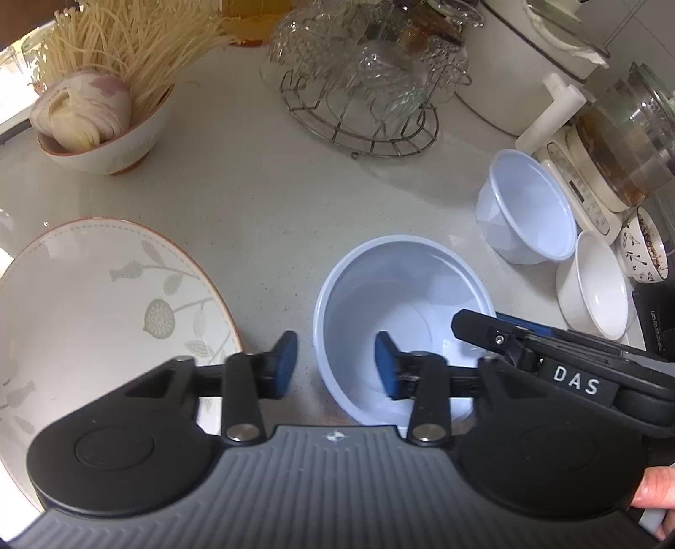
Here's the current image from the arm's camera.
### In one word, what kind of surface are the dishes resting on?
Countertop

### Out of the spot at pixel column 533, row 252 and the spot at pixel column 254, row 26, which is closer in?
The spot at pixel column 533, row 252

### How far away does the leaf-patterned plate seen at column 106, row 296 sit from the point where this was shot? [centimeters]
15.9 centimetres

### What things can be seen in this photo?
There are several bowls, a patterned plate, a garlic bulb, glass cups on a wire rack, a white pot and a glass kettle or jug, with a black gripper in front.

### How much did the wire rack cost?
The photo doesn't show what the wire rack cost, so I can't tell.

